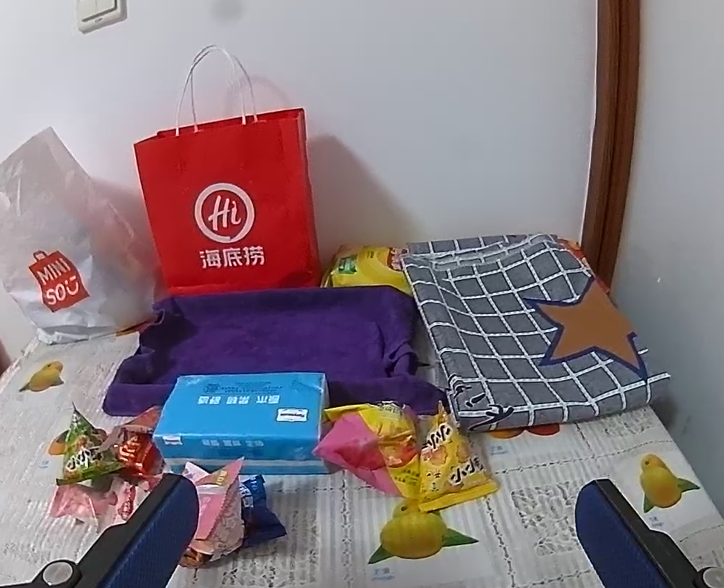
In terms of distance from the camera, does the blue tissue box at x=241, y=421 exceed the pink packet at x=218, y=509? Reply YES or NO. YES
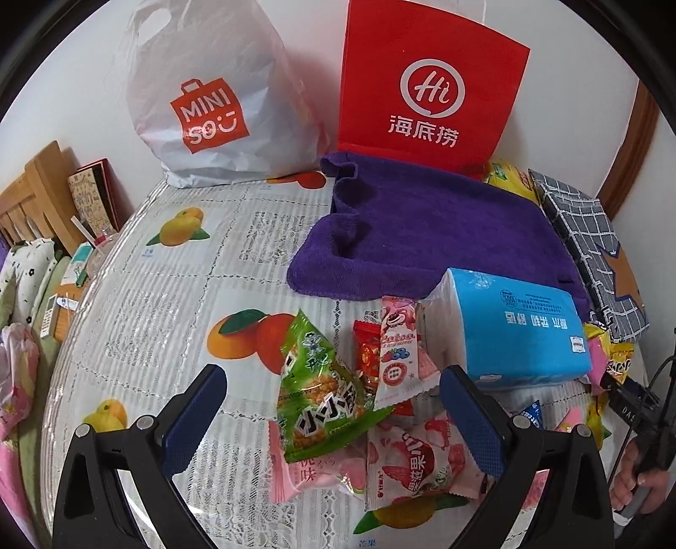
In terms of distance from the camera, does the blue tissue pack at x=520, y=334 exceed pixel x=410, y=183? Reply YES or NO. NO
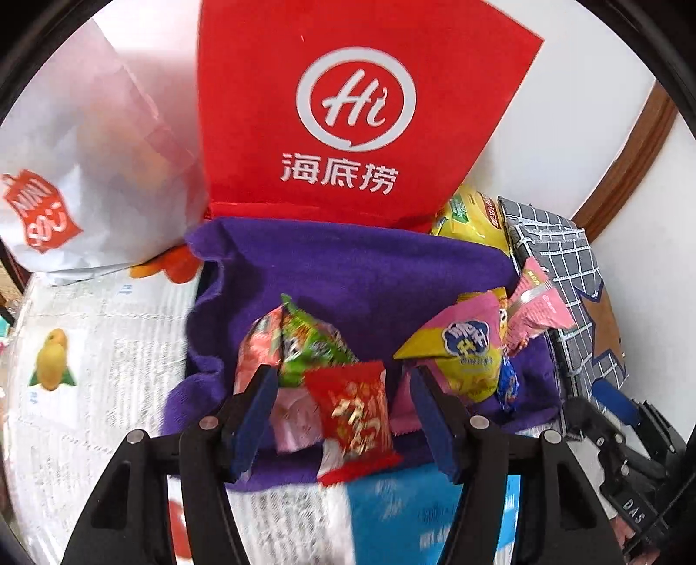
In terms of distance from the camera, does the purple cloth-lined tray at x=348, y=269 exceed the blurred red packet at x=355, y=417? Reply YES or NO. YES
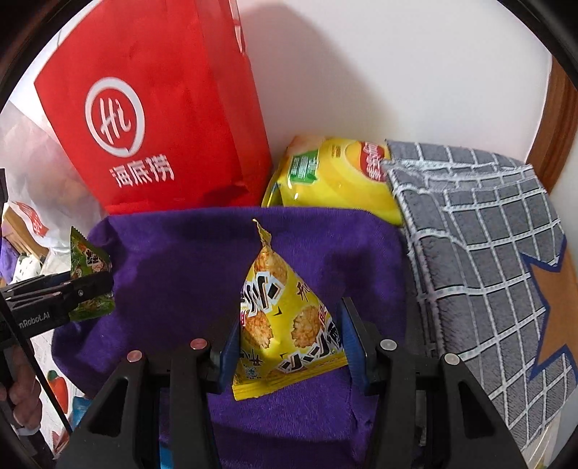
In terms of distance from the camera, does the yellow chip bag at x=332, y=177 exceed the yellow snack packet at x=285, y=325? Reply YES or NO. YES
